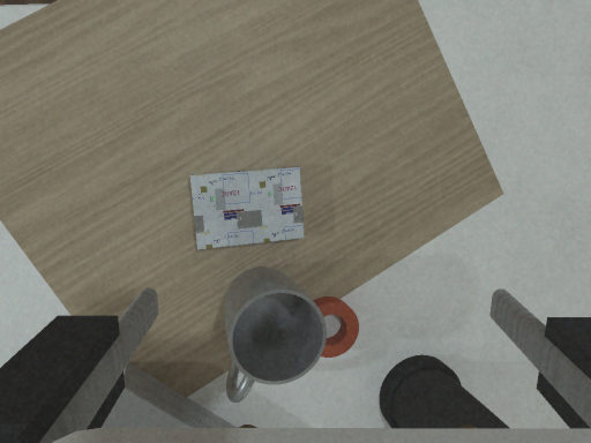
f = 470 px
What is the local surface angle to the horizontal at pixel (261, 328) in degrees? 0
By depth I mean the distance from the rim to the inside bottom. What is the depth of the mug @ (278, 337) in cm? 8.8
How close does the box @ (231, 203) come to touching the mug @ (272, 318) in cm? 2.5
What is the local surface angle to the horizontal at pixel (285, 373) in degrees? 89
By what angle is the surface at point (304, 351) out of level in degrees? 89
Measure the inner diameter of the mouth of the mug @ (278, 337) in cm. 7.3
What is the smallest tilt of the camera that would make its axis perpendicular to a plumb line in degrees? 75
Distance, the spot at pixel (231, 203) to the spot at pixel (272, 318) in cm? 12.4
